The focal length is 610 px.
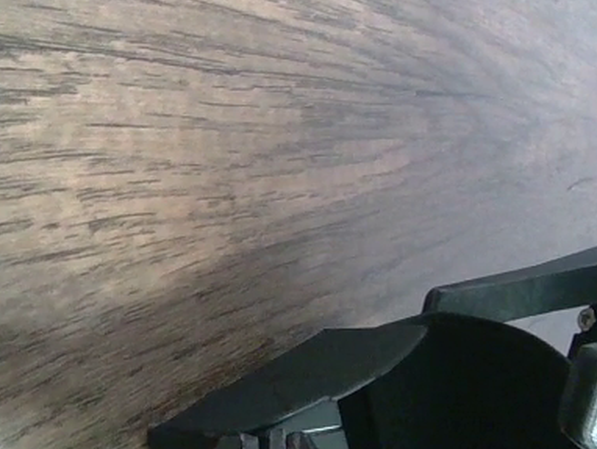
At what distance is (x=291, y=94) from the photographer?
0.159m

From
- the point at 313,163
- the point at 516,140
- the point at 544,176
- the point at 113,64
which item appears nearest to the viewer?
the point at 113,64

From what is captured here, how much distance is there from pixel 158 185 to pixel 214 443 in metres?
0.050

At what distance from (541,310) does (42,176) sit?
114 millimetres

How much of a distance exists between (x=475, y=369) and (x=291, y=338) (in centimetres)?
4.2

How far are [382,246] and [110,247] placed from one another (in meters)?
0.097

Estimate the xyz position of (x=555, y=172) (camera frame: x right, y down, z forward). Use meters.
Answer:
(0.144, -0.029, 0.353)

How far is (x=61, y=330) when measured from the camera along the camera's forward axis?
9.8 centimetres

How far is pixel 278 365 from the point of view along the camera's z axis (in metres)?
0.130

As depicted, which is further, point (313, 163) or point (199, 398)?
point (313, 163)

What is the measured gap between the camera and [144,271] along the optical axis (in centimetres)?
11.3

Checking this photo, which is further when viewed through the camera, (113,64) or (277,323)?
(277,323)

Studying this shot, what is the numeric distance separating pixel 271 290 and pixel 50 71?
0.067 meters

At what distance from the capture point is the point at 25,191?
9.6 centimetres

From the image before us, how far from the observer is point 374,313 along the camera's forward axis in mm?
177

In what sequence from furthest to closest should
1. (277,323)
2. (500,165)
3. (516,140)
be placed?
(516,140)
(500,165)
(277,323)

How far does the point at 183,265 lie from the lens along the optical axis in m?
0.121

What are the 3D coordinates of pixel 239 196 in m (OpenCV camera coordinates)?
(-0.013, -0.006, 0.138)

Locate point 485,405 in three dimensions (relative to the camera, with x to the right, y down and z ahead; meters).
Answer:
(0.039, 0.038, 0.128)

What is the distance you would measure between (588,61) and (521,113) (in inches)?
7.51

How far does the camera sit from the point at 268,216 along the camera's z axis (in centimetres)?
14.5

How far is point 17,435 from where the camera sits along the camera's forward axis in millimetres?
89
